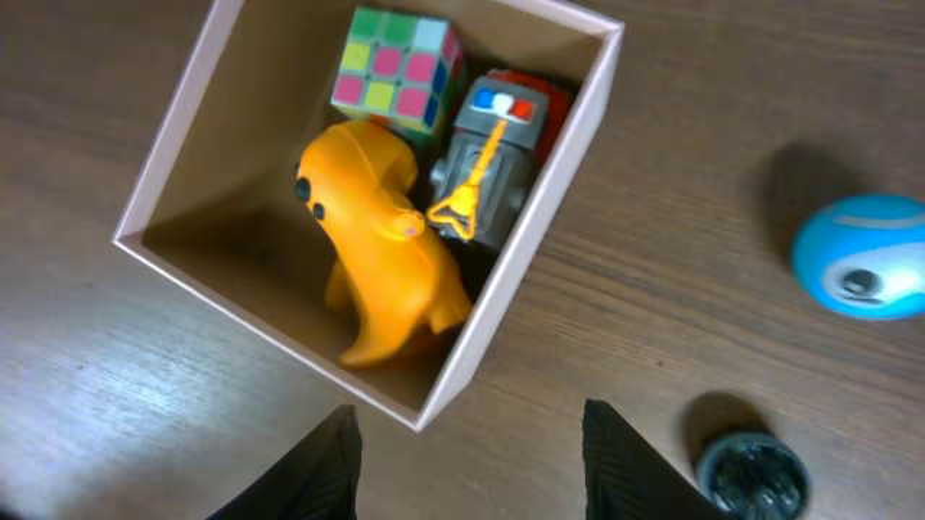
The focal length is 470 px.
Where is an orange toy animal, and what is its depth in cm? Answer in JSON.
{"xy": [396, 272], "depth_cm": 23.8}
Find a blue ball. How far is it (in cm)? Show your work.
Location: (859, 250)
Opposite edges: (859, 197), (859, 317)
Size in pixels = 317 − 197 = 120 px
Physical size ≈ 5.6 cm
Distance = focal length × physical size ÷ size in pixels = 470 × 5.6 ÷ 120 = 21.9 cm
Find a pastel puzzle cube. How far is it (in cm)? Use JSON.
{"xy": [399, 84], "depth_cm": 25.8}
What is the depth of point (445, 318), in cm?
24.0
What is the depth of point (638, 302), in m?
0.278
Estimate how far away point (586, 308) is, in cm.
28.5
